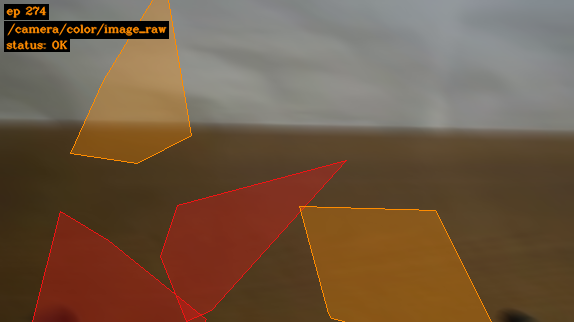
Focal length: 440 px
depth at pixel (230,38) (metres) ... 0.592
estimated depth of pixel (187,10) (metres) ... 0.573
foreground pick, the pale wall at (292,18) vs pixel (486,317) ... pixel (486,317)
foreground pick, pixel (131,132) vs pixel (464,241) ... pixel (464,241)
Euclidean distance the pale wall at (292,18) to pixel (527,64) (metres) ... 0.347
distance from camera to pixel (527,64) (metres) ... 0.631
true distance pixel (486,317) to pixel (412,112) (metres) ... 0.377
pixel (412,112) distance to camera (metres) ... 0.656
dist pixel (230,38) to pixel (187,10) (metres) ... 0.065
